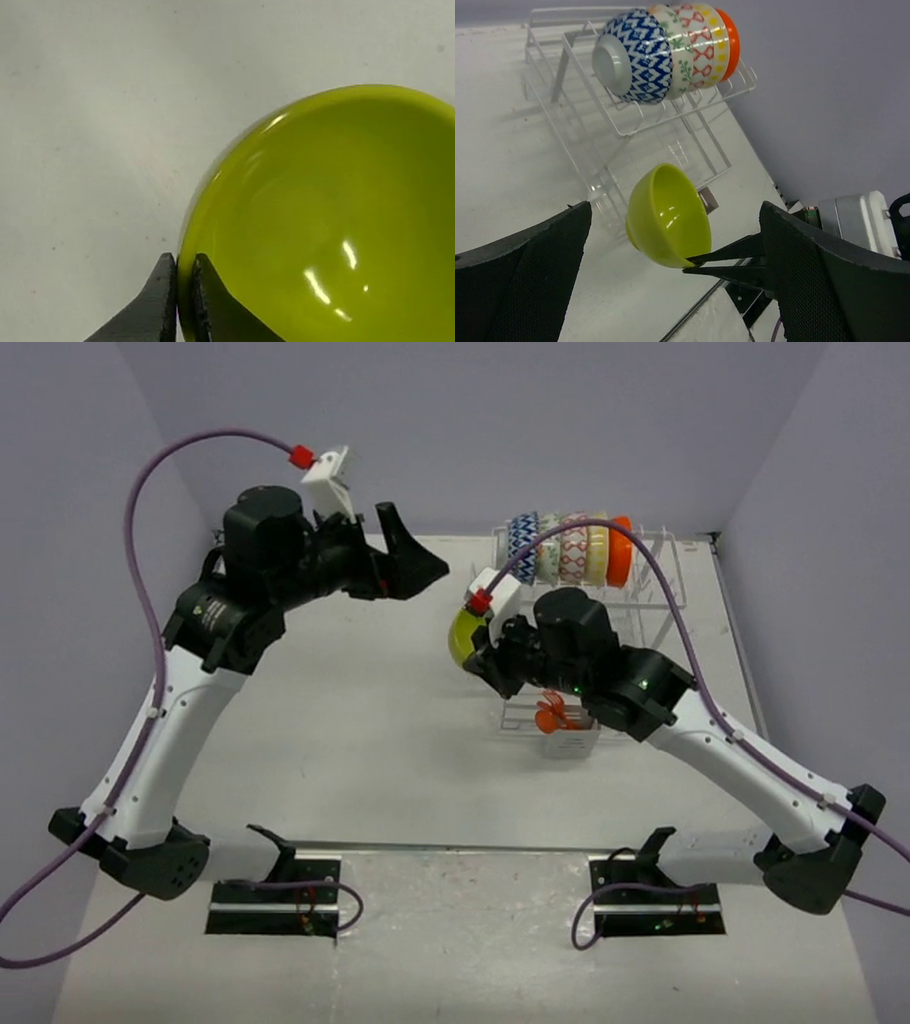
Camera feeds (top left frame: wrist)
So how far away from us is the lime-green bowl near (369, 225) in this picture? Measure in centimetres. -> 18.4
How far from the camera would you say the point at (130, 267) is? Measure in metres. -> 0.438
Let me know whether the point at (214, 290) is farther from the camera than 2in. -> Yes.
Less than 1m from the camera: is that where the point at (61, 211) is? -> Yes.
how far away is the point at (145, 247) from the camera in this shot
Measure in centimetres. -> 44.4
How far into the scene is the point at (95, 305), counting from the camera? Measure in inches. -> 16.7
